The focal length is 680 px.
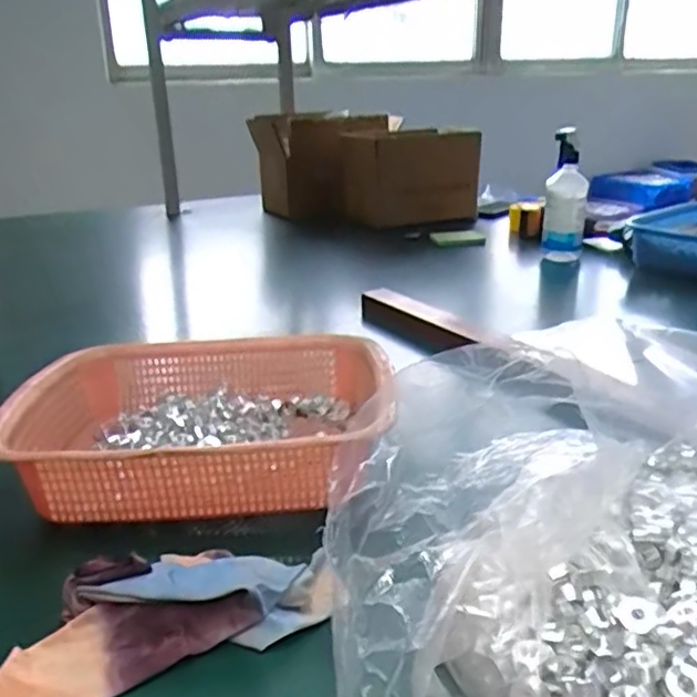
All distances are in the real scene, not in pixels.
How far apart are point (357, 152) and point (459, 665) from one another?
45.84 inches

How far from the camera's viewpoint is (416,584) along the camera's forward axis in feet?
1.149

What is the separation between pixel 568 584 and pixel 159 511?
27.4 cm

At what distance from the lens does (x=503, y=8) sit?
247.0cm

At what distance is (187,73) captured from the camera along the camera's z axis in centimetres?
188.4

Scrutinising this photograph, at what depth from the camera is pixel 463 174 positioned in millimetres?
1401

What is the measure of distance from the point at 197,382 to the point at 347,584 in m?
0.317

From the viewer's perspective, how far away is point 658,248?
1.083m

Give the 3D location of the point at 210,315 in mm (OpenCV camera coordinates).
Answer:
(-303, -72, 1499)

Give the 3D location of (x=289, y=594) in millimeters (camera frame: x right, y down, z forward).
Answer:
(-35, 146, 403)

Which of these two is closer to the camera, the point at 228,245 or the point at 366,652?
the point at 366,652

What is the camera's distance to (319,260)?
4.870 ft

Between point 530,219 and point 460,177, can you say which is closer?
point 530,219

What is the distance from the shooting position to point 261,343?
0.646 metres

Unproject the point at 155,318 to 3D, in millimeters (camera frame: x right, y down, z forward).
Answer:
(-450, -71, 1591)

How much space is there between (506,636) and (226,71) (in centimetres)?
191.3

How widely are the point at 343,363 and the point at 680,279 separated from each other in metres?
0.690

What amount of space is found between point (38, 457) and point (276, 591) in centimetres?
18.8

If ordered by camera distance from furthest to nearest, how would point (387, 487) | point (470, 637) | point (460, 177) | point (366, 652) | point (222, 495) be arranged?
point (460, 177) > point (222, 495) > point (387, 487) > point (470, 637) > point (366, 652)

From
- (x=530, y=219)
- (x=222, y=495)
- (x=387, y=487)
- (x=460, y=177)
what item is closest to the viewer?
(x=387, y=487)

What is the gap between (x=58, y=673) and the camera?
37.1 centimetres

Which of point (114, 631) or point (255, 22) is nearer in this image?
point (114, 631)

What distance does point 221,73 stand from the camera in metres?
1.969
